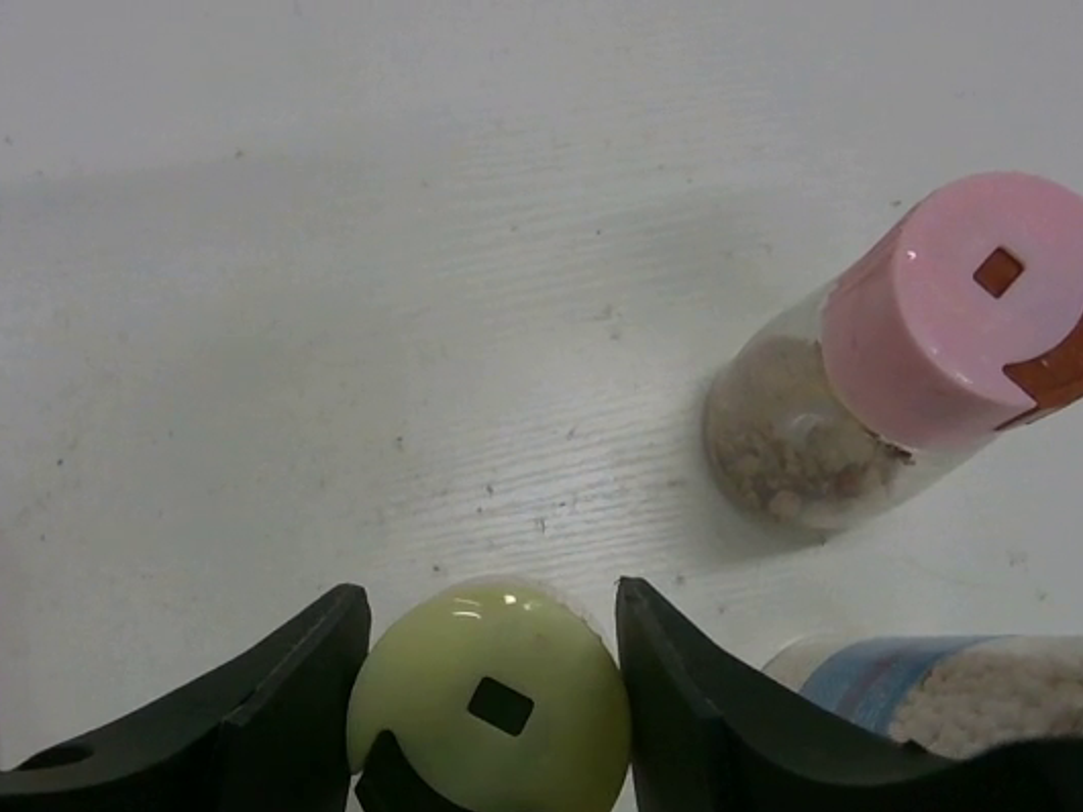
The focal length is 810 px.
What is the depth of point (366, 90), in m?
0.27
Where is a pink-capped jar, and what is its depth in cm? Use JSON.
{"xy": [994, 307], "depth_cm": 14.5}
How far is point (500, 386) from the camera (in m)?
0.25
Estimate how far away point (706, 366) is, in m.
0.25
